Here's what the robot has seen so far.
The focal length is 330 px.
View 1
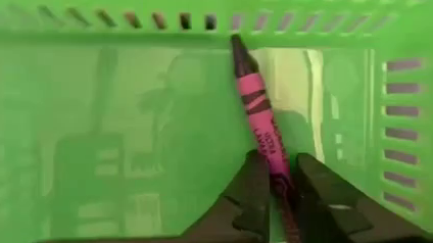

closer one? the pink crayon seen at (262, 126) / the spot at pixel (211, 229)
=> The spot at pixel (211, 229) is nearer the lens.
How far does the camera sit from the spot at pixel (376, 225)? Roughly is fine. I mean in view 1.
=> Maybe 6cm.
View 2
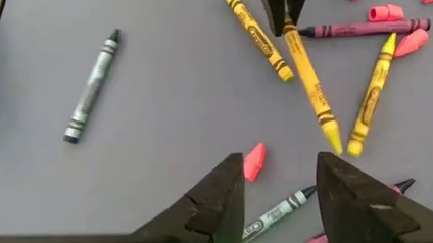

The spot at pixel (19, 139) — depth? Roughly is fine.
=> It's roughly 26cm from the lens.
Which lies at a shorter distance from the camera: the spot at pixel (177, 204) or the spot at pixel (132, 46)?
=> The spot at pixel (177, 204) is in front.
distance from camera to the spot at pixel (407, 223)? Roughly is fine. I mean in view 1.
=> Depth: 6cm.
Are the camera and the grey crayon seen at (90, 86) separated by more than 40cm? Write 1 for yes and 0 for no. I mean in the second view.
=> 0
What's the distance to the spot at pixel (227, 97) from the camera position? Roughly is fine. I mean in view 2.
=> I'd estimate 24cm.
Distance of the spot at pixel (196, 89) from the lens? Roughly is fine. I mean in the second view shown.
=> Maybe 24cm.
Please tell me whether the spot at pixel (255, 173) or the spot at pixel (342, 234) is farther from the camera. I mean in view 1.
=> The spot at pixel (255, 173) is further.
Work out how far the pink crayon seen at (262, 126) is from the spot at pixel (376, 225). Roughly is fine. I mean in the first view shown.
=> I'd say 4cm.
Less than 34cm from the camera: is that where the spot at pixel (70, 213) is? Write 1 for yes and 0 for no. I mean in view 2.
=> 1
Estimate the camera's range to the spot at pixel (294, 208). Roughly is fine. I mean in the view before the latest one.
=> It's 10cm away.
